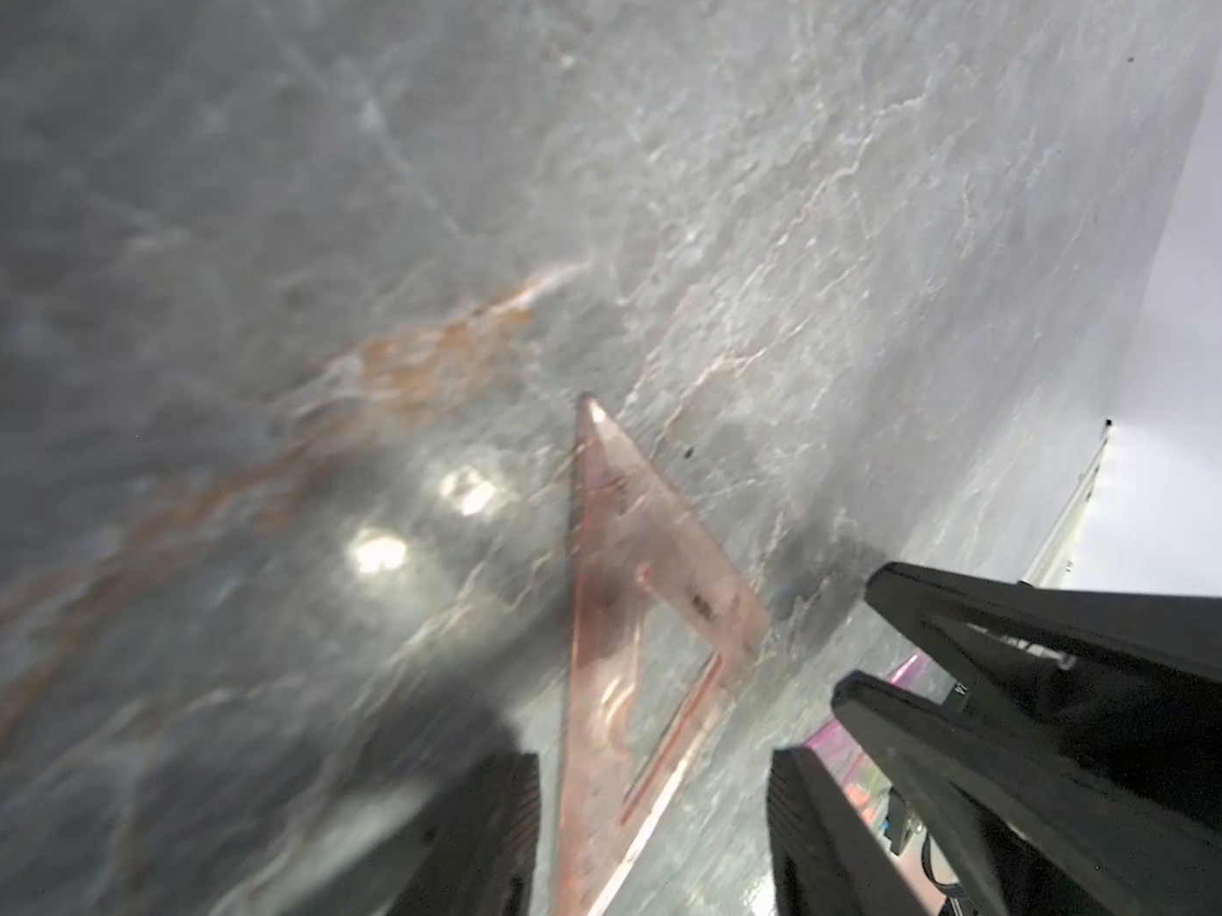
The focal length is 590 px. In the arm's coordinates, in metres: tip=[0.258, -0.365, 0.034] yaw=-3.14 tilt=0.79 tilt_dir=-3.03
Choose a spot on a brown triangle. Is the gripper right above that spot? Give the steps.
Brown triangle: pixel (637, 583)
Where the gripper would land: (584, 727)
Error right in the picture ~ 0.012 m
Error up in the picture ~ 0.023 m
Picture right, in the arm's axes = (cos(yaw), sin(yaw)) = (cos(-3.14), sin(-3.14)) = (-1.000, -0.002)
Picture up, in the arm's axes = (-sin(yaw), cos(yaw)) = (0.002, -1.000)
Move = error right * picture right + error up * picture up = 0.012 * (-1.000, -0.002) + 0.023 * (0.002, -1.000) = (-0.012, -0.023) m
New position = tip + move = (0.258, -0.365) + (-0.012, -0.023) = (0.246, -0.388) m
Length of the move = sqrt((-0.012)**2 + (-0.023)**2) = 0.026 m
Lined up (within 0.02 m)? 0.026 >= 0.02, so no
